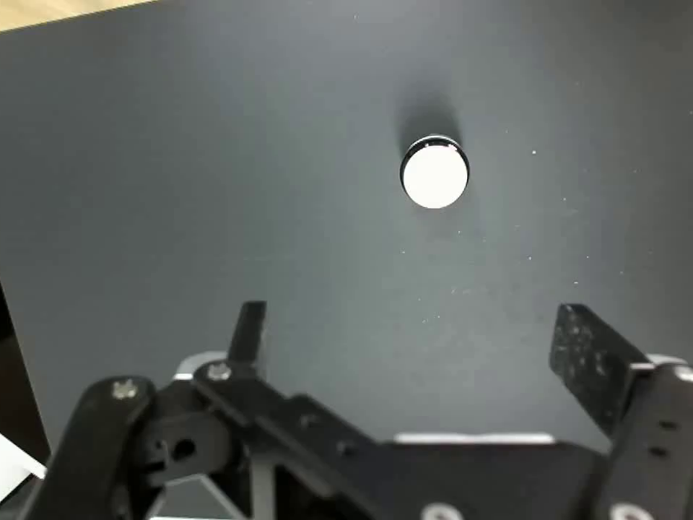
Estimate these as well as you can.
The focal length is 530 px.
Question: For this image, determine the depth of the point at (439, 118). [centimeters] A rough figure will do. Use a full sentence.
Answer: The distance between the lens and the point at (439, 118) is 57 cm.

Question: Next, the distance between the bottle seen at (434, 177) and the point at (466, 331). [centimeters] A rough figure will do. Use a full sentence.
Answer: The bottle seen at (434, 177) and the point at (466, 331) sit about 24 cm from each other.

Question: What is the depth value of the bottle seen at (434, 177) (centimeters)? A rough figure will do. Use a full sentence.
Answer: The estimated depth of the bottle seen at (434, 177) from the camera is 47 cm.

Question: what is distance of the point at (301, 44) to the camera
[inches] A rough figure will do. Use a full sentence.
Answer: Seen from the camera, the point at (301, 44) lies at a depth of 22 in.

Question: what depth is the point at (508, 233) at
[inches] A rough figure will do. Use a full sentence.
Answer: From the lens, the point at (508, 233) is about 24 in away.

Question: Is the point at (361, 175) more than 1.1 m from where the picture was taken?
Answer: No.

